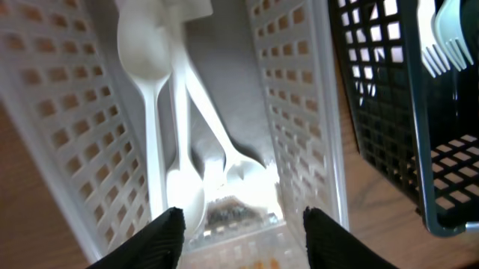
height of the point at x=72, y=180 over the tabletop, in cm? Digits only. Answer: 8.0
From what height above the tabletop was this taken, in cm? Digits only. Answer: 18.7
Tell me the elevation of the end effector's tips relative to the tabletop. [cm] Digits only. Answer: 10.7
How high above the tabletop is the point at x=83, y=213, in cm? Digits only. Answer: 8.4
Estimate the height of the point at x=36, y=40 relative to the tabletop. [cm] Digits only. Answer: 5.8
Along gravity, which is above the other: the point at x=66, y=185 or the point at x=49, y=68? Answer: point at x=66, y=185
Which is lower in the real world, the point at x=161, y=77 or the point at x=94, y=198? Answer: point at x=161, y=77
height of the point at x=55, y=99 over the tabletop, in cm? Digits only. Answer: 6.6
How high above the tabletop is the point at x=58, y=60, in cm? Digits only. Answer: 4.9
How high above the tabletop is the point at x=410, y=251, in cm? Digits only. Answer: 0.0
